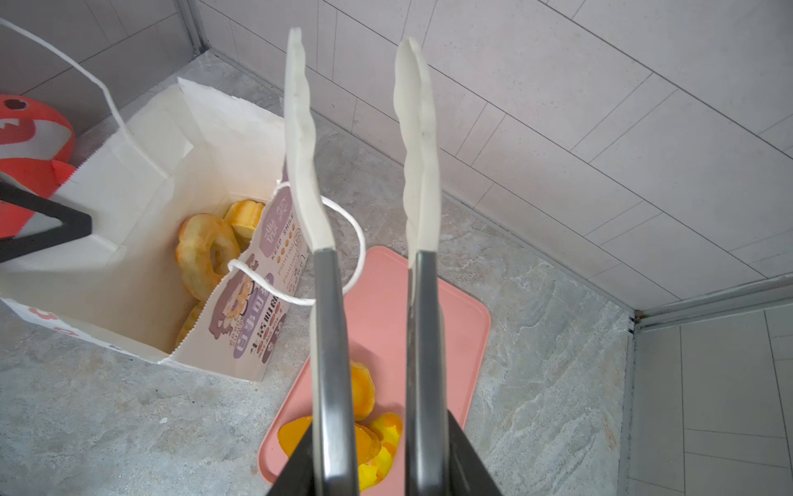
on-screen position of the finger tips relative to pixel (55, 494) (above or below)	above
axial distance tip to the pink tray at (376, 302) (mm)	357
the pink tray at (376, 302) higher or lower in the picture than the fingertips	higher
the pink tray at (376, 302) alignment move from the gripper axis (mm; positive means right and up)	(-6, -188)
